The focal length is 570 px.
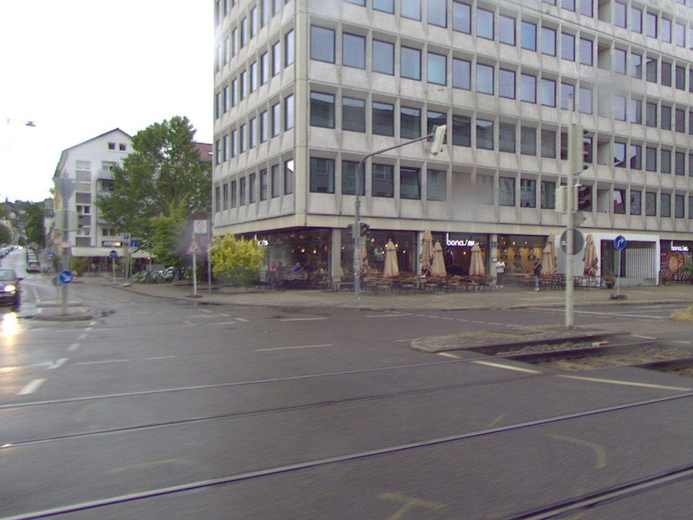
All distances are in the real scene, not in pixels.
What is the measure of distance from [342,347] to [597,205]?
3822 centimetres

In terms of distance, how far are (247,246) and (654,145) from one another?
33432mm

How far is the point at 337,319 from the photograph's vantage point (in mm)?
14498

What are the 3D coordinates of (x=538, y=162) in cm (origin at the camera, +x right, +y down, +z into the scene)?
(1264, -622, 3740)

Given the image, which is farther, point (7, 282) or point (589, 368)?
point (7, 282)

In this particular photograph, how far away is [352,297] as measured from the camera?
22.6 meters

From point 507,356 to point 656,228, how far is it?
138ft

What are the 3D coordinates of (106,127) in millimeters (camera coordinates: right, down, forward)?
(-30927, -16386, 74083)

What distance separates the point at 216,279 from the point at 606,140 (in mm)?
29152

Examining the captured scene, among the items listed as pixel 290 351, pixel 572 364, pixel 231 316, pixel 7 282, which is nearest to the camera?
pixel 572 364

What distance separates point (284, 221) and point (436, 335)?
21380 mm

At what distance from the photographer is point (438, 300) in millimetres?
21858

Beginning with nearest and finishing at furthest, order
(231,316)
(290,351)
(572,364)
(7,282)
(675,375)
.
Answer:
(675,375) → (572,364) → (290,351) → (231,316) → (7,282)

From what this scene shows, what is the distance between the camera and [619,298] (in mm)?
24541

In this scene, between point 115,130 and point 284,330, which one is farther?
point 115,130

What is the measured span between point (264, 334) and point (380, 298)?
38.0ft

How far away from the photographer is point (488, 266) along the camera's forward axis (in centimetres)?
3587

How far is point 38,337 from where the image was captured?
10.7 meters

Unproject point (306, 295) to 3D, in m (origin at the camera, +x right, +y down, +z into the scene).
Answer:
(-1.65, 1.41, 23.37)

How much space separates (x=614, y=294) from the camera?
82.2 ft

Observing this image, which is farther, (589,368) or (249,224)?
(249,224)

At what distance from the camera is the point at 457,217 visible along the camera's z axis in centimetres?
3435

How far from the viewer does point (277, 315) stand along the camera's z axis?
15588 millimetres
